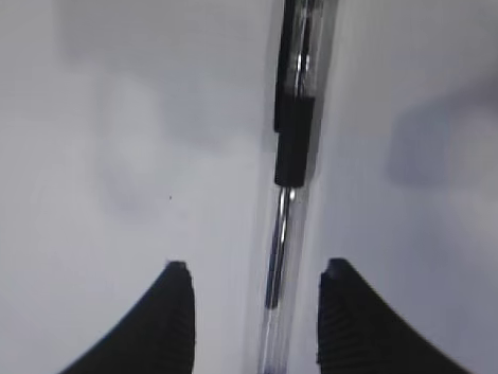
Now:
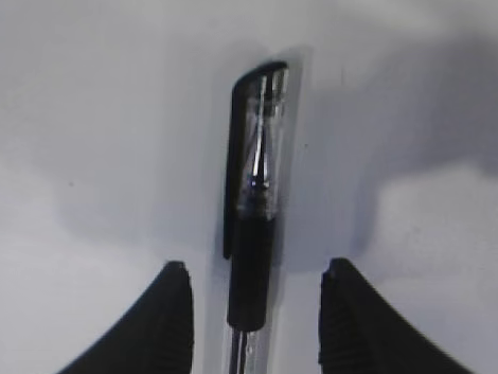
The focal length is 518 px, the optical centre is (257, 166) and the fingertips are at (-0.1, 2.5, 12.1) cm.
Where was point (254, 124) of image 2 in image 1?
[301, 15]
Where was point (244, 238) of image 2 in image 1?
[289, 113]
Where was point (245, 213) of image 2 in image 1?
[291, 90]
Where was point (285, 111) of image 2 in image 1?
[325, 4]
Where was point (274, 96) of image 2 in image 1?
out of view
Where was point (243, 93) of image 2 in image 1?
out of view
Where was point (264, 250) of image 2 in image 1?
[304, 122]
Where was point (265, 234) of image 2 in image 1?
[305, 109]
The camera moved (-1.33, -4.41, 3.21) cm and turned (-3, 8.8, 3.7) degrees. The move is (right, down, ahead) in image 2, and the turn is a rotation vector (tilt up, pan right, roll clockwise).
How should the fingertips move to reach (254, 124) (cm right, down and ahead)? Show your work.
Match in image 1: (301, 15)
Lens distortion: small
Corrected for the turn = (301, 15) rotated by (3, -8.8, -3.7) degrees = (210, -15)
Parallax in y = -15 − 124 = -139 px
Pixels from centre = -15 − 166 = -181 px
Depth = (focal length × move down − pixels from centre × move ahead) / parallax = (518 × (-4.41) − (-181) × 3.21) / (-139) = (-2284.38 − (-581.01)) / (-139) = -1703.37 / (-139) = 12.3 cm
Right of the camera = (x − centre x) × depth / focal length = (254 − 257) × 12.3 / 518 = -0.1 cm
Down from the camera = (y − centre y) × depth / focal length = (124 − 166) × 12.3 / 518 = -1.0 cm
From the fingertips = (right, down, depth) − fingertips = (-0.1, -1.0, 12.3) − (-0.1, 2.5, 12.1) = (0.0, -3.5, 0.2) cm
Is that point where the fingertips would close? no
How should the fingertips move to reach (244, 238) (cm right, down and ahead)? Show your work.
Match in image 1: (289, 113)
Lens distortion: small
Corrected for the turn = (289, 113) rotated by (3, -8.8, -3.7) degrees = (205, 86)
Parallax in y = 86 − 238 = -152 px
Pixels from centre = 86 − 166 = -80 px
Depth = (focal length × move down − pixels from centre × move ahead) / parallax = (518 × (-4.41) − (-80) × 3.21) / (-152) = (-2284.38 − (-256.8)) / (-152) = -2027.58 / (-152) = 13.3 cm
Right of the camera = (x − centre x) × depth / focal length = (244 − 257) × 13.3 / 518 = -0.3 cm
Down from the camera = (y − centre y) × depth / focal length = (238 − 166) × 13.3 / 518 = 1.8 cm
From the fingertips = (right, down, depth) − fingertips = (-0.3, 1.8, 13.3) − (-0.1, 2.5, 12.1) = (-0.2, -0.7, 1.2) cm
Is that point where the fingertips would close? maybe
